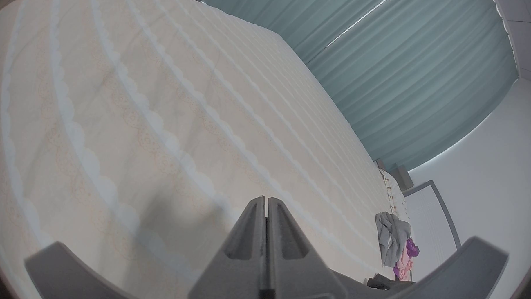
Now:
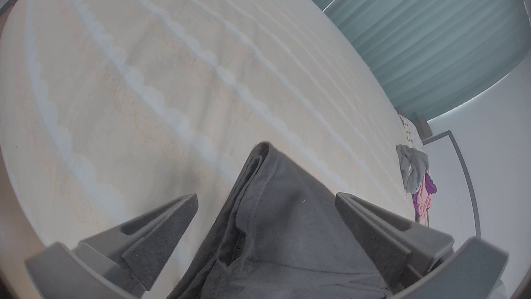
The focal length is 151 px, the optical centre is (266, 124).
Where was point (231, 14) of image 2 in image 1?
[168, 94]
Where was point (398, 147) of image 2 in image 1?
[377, 216]
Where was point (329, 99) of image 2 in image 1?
[292, 204]
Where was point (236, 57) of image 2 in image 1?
[149, 182]
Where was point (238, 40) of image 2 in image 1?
[161, 146]
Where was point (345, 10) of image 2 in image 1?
[329, 63]
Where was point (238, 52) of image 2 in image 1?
[155, 170]
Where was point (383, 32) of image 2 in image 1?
[366, 86]
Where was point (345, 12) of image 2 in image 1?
[329, 65]
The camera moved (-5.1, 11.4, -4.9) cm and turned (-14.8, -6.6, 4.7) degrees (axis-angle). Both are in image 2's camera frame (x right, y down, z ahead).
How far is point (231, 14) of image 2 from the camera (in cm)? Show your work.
In image 1: (168, 94)
Lens distortion: too large to triangulate
Estimated depth ≈ 22.0 cm
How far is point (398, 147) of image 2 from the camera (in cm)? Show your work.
In image 1: (377, 216)
Lens distortion: too large to triangulate
Estimated depth ≈ 55.9 cm
